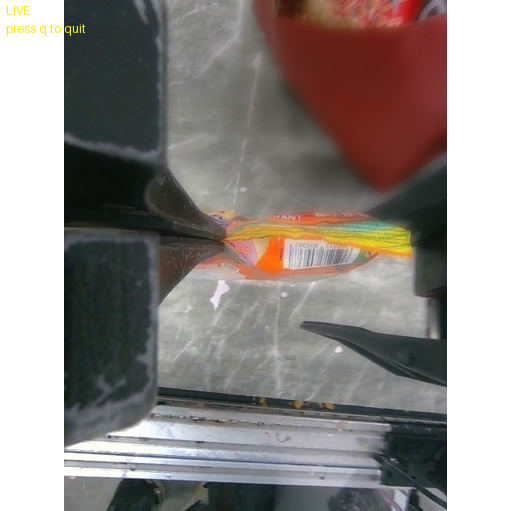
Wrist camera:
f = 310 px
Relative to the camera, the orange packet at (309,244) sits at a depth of 14 centimetres.
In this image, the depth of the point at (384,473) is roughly 42 centimetres.
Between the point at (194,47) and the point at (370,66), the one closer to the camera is the point at (370,66).
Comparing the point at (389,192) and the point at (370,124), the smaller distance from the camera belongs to the point at (370,124).
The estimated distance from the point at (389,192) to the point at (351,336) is 30 centimetres.
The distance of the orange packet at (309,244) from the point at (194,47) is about 35 centimetres.
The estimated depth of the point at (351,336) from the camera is 19 centimetres.
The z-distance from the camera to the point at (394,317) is 43 centimetres.
